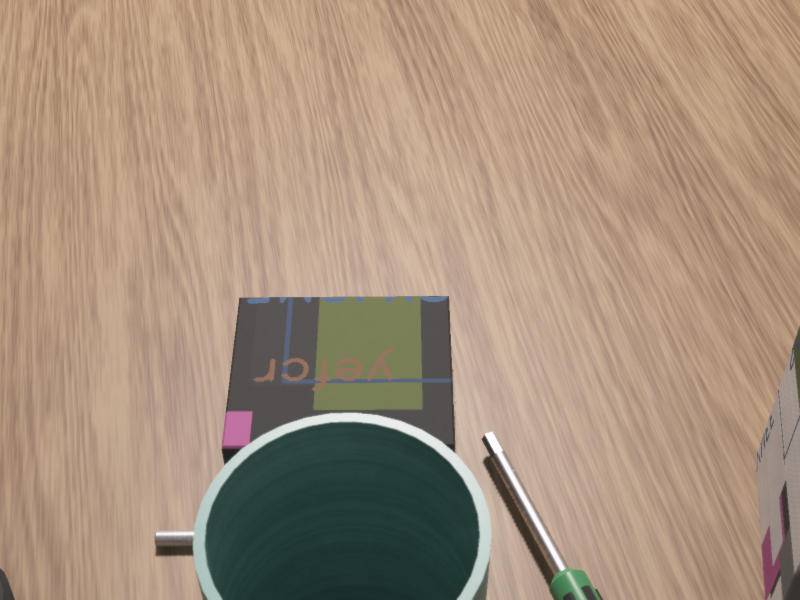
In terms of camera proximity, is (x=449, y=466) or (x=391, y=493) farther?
(x=391, y=493)

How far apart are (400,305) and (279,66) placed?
0.688 feet

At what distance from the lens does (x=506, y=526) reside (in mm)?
451

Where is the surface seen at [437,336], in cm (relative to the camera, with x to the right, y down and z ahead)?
(1.4, 1.4, 47.9)

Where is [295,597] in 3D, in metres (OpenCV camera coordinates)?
(-0.034, 0.097, 0.406)

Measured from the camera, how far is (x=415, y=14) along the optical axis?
0.680 metres

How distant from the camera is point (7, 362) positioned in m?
0.508

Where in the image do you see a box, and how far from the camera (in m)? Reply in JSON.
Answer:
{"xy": [339, 364], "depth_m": 0.470}

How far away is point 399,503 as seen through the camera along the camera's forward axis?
373 millimetres

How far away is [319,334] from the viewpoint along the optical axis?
0.481m

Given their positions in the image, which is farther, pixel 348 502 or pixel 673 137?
pixel 673 137

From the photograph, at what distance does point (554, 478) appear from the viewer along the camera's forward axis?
1.529 ft

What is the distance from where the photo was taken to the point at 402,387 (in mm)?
462

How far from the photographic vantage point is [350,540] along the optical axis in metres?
0.393

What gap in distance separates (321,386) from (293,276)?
9.1 cm

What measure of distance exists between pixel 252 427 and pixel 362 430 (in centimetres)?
10.7

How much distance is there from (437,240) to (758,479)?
0.177 meters

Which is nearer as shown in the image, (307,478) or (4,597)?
(307,478)
